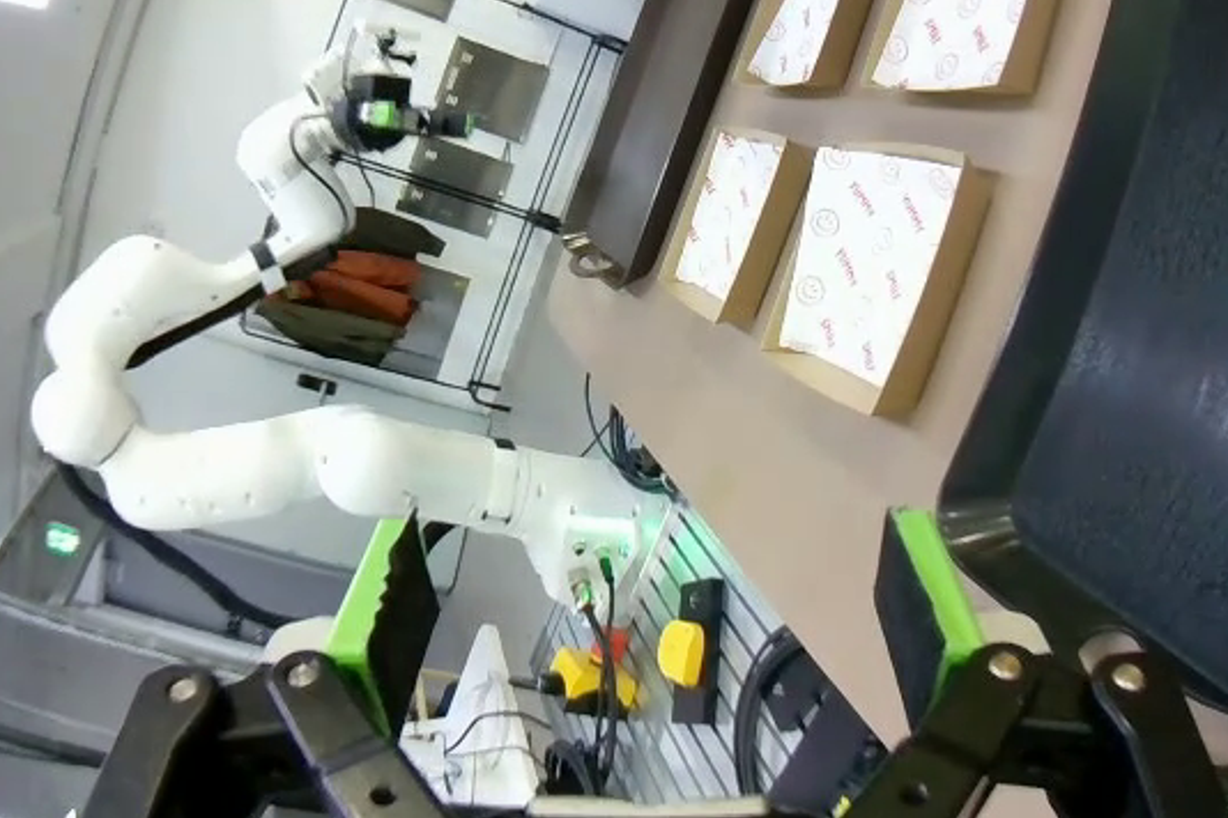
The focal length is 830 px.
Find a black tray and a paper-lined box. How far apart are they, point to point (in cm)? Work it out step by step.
Black tray: at (1155, 481), depth ≈ 27.5 cm
Paper-lined box: at (741, 205), depth ≈ 63.1 cm
Offset across the image ≈ 18.6 cm
Depth offset = 63.1 - 27.5 = 35.6 cm
Total distance = √(offset across the image² + depth offset²) = √(18.6² + 35.6²) = 40.2 cm
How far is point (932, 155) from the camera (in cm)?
43.5
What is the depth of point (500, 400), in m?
4.391
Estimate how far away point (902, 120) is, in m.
0.508
